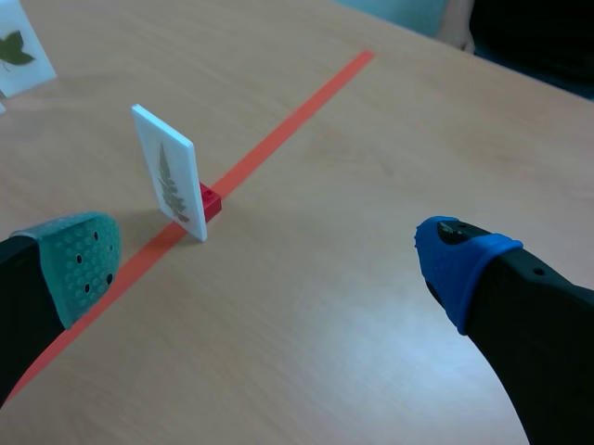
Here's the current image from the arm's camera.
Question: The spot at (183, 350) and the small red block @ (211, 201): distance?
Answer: 13.1cm

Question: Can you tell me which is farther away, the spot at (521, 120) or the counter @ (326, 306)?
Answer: The spot at (521, 120)

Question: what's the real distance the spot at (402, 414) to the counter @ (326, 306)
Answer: 9.6cm

